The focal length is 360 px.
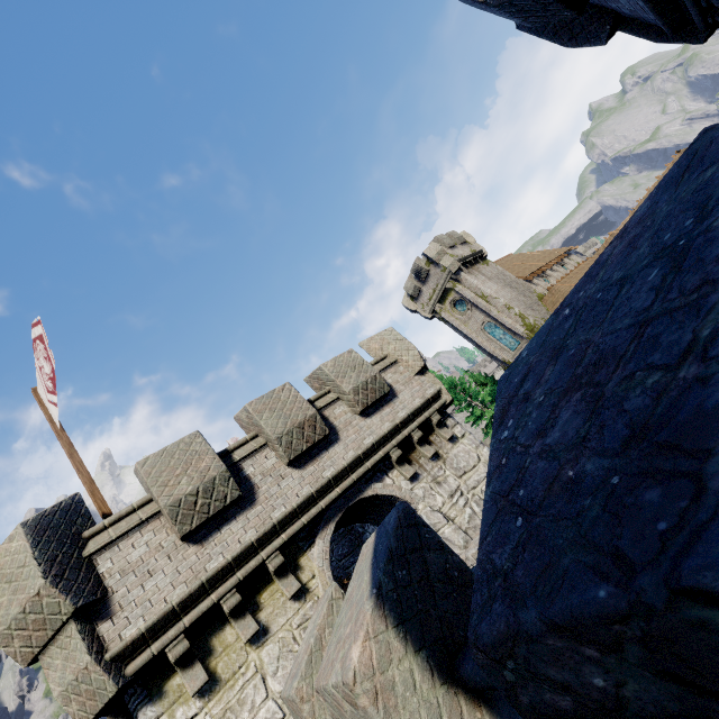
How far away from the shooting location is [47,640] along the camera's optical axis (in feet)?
18.9

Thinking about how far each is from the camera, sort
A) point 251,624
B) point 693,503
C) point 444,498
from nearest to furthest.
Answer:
1. point 693,503
2. point 251,624
3. point 444,498

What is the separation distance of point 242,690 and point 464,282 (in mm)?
33971

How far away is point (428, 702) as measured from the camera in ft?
7.58

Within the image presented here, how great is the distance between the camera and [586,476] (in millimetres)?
945

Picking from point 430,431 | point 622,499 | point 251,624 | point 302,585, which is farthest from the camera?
point 430,431

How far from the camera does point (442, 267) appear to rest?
35250mm

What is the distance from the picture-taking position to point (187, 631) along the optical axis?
6.36 meters

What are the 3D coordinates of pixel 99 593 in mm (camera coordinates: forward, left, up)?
(6125, 4431, -3991)

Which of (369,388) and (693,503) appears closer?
(693,503)

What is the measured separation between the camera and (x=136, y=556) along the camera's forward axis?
264 inches

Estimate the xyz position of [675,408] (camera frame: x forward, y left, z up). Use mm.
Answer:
(770, -677, -105)

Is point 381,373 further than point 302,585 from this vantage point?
Yes

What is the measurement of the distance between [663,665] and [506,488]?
27.8 inches

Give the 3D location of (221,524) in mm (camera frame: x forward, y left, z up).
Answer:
(7426, 2843, -3400)

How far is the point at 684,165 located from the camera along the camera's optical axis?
3.84 ft

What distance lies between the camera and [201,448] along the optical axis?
7859 millimetres

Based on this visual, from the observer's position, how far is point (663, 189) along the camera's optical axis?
1234 millimetres

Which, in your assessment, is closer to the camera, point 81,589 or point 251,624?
point 81,589

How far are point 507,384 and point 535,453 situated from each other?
25.8 inches

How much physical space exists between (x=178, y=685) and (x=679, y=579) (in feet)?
27.1

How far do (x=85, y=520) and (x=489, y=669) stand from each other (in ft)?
28.0

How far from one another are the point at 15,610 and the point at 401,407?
8.84 m
